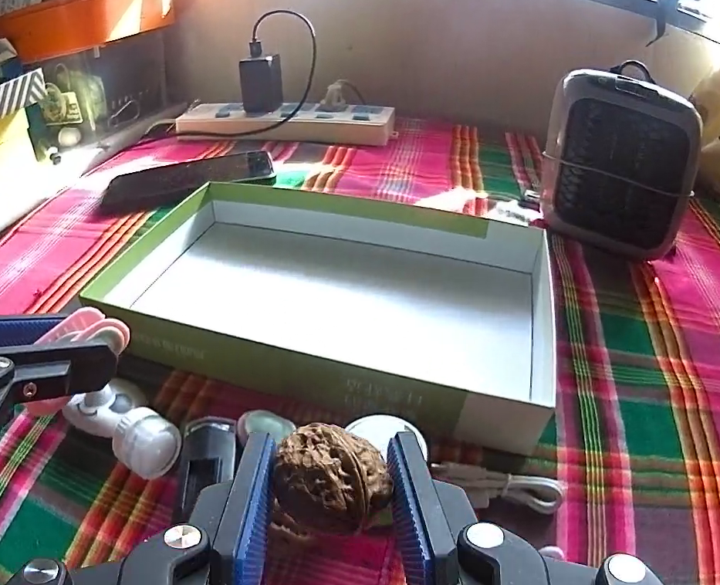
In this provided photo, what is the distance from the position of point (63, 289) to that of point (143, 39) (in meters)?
0.472

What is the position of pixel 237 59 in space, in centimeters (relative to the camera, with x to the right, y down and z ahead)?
(-17.6, -35.0, 63.3)

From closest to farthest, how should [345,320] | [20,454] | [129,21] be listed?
[20,454] → [345,320] → [129,21]

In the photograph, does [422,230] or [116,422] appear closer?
[116,422]

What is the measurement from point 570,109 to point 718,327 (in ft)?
0.619

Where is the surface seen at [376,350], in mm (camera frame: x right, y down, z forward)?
(9, 30, 247)

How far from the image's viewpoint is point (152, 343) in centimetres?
22.6

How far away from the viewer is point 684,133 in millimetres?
260

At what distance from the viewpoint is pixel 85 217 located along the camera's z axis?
0.372 metres

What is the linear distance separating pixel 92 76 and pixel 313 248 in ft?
1.492

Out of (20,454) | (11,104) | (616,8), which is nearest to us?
(20,454)

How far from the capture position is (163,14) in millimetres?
550

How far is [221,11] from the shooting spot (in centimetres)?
59.5

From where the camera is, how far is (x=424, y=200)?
1.264 feet

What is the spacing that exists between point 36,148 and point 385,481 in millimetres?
678

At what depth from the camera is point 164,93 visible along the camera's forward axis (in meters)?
0.658

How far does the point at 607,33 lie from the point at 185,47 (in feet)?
1.976

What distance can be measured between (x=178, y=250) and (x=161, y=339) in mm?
107

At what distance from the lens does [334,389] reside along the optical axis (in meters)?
0.203

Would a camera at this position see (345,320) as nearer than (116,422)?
No

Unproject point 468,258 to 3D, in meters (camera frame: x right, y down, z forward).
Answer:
(0.072, -0.023, 0.310)

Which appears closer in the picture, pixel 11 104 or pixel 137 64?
pixel 11 104

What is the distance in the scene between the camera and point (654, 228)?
0.987 ft
